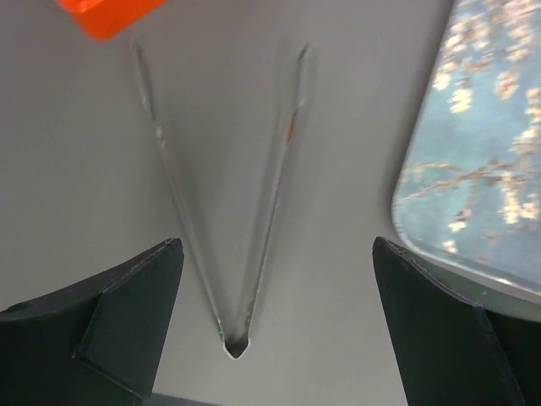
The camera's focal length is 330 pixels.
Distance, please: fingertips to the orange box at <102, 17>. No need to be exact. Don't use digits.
Twenty-three centimetres
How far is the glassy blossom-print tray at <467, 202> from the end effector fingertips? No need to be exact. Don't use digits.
Twenty-seven centimetres
